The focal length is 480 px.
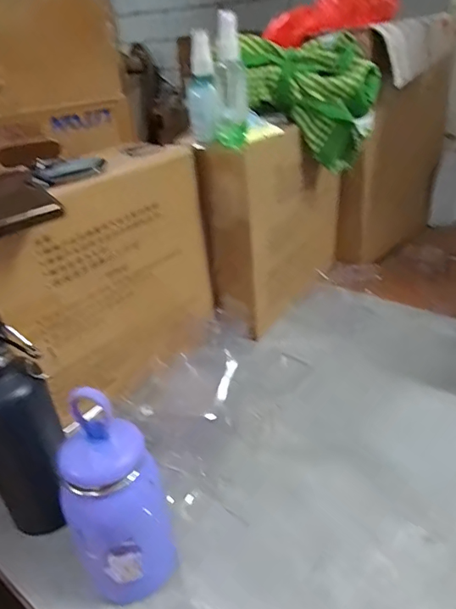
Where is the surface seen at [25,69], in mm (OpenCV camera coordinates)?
(-278, -322, 654)

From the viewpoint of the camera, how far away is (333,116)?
0.63m

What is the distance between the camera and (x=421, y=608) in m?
0.37

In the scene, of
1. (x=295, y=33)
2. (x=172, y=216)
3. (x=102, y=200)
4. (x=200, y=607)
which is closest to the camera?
(x=200, y=607)

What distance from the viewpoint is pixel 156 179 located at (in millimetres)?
548

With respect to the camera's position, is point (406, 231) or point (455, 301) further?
point (406, 231)

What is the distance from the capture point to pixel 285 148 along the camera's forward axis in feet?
2.06

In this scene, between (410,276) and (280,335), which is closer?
(280,335)

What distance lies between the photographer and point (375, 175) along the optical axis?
2.647ft

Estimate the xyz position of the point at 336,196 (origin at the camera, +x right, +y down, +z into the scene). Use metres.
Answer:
(0.185, -0.184, 0.808)

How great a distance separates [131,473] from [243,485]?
177mm

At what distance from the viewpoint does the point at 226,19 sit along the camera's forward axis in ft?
1.70

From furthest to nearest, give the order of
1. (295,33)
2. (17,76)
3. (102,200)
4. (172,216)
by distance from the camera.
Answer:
1. (295,33)
2. (17,76)
3. (172,216)
4. (102,200)

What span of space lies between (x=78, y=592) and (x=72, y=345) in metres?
0.24

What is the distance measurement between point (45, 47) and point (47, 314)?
39.1 centimetres

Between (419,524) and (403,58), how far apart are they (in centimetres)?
62.3

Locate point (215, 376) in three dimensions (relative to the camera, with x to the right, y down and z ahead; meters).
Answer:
(-0.014, 0.081, 0.538)

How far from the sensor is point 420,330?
2.257 feet

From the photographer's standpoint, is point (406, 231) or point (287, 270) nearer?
point (287, 270)

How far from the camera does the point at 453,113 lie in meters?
1.01

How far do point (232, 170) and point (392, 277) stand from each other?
0.42 metres

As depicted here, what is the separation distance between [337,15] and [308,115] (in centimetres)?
21.8

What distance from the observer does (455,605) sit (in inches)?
14.72
